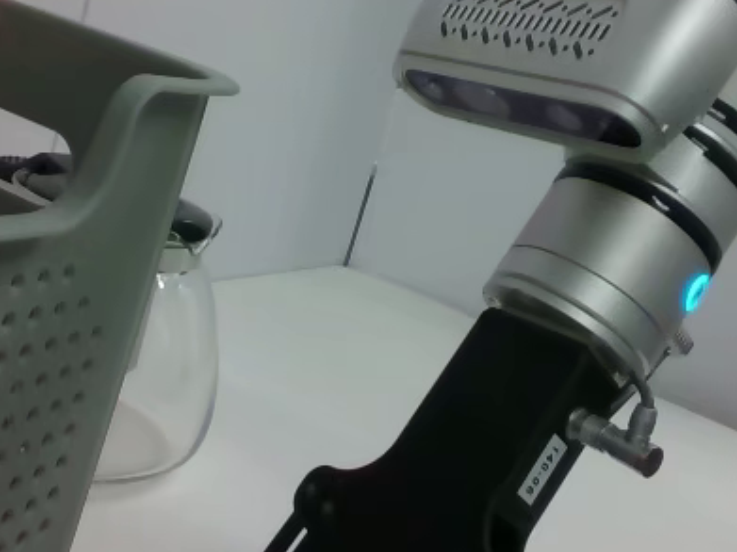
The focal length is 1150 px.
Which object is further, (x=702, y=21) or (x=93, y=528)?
(x=93, y=528)

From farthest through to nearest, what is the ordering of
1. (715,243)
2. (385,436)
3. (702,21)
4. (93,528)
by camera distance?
1. (385,436)
2. (93,528)
3. (715,243)
4. (702,21)

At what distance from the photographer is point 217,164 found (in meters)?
0.805

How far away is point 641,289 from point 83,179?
16.5 cm

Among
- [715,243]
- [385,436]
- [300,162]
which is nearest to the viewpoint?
[715,243]

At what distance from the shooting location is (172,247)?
478 millimetres

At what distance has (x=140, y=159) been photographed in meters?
0.306

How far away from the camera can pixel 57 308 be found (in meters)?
0.298

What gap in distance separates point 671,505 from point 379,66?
1.450 feet

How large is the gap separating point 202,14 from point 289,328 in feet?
0.731

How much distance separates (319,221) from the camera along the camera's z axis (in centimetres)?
96.1

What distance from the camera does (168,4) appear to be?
0.695 metres

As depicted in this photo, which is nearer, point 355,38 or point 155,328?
point 155,328

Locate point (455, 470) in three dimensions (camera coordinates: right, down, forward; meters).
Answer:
(0.025, 0.056, 0.334)

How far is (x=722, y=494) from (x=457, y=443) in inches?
17.79

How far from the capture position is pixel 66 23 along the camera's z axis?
0.384 meters

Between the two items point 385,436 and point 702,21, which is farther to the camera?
point 385,436

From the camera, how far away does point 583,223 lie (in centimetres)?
35.1

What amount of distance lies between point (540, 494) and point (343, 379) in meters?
0.403

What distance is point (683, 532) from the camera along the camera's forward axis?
65.4 centimetres

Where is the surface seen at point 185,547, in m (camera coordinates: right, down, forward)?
(-0.075, 0.111, 0.470)

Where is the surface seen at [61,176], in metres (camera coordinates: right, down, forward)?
(-0.136, -0.044, 0.504)

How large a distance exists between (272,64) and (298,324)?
0.188 meters
